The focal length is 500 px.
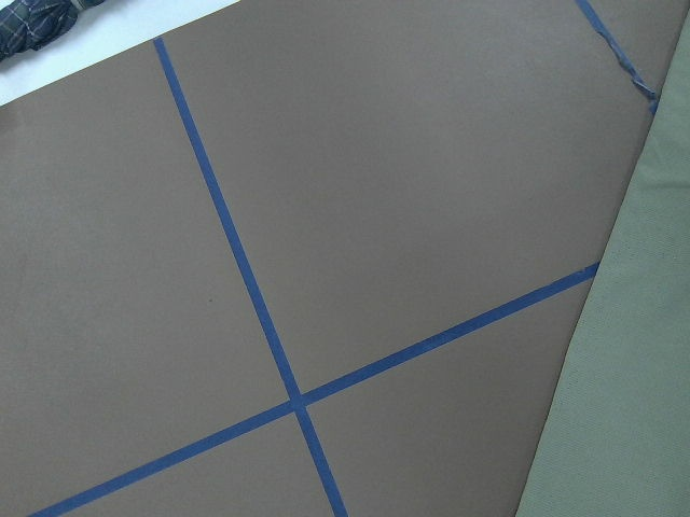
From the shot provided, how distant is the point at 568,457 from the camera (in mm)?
393

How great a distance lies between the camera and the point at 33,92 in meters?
0.518

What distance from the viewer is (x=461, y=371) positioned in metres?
0.417

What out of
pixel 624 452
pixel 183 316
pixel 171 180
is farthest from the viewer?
pixel 171 180

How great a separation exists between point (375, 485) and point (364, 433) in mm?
40

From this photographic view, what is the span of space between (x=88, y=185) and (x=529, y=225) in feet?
1.363

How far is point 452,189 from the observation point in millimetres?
455

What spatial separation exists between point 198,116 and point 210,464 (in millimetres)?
323

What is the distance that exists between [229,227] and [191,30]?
22.1 centimetres

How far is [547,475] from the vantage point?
0.391 metres

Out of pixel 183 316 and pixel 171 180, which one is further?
pixel 171 180

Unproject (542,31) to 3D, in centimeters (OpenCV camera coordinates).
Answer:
(19.1, -22.3, 48.4)

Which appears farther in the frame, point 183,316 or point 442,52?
point 442,52

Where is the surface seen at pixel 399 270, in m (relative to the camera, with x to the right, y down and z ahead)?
(0.047, 0.008, 0.441)

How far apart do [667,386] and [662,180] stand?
6.94 inches

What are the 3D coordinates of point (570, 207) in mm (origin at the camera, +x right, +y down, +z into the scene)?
(198, -48, 441)

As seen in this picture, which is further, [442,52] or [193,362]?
[442,52]

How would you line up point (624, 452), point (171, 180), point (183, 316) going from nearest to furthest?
point (624, 452) < point (183, 316) < point (171, 180)

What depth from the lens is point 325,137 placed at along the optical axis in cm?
47.7

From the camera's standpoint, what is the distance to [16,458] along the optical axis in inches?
16.86

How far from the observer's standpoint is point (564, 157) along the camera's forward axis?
45.3cm

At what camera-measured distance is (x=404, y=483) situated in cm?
40.0

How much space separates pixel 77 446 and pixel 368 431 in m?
0.249
